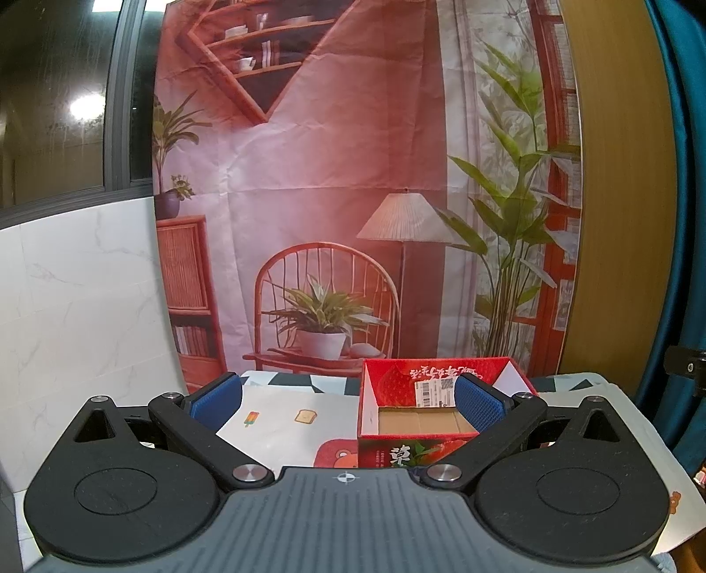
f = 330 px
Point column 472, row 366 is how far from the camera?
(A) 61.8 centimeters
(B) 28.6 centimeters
(A)
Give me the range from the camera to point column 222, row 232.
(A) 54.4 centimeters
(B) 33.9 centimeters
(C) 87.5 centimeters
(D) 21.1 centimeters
(C)
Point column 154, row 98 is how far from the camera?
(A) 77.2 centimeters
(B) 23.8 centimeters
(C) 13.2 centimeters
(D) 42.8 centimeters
(A)
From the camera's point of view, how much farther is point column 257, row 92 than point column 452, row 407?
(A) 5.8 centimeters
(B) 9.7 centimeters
(B)
